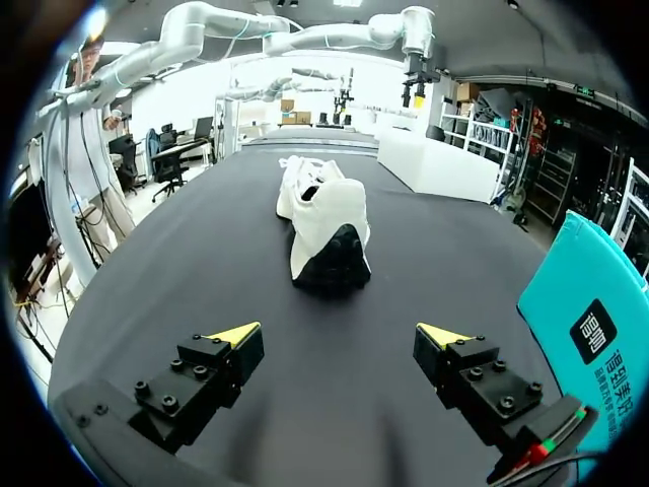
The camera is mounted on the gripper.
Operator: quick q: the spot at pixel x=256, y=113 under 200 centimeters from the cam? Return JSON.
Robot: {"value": false}
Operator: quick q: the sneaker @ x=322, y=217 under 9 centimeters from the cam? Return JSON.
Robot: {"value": false}
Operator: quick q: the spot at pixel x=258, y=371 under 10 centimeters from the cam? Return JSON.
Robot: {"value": false}
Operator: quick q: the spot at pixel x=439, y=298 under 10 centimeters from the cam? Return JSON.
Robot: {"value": false}
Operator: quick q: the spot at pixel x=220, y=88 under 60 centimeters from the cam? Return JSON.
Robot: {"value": false}
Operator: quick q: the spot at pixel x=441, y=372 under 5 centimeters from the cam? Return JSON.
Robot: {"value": false}
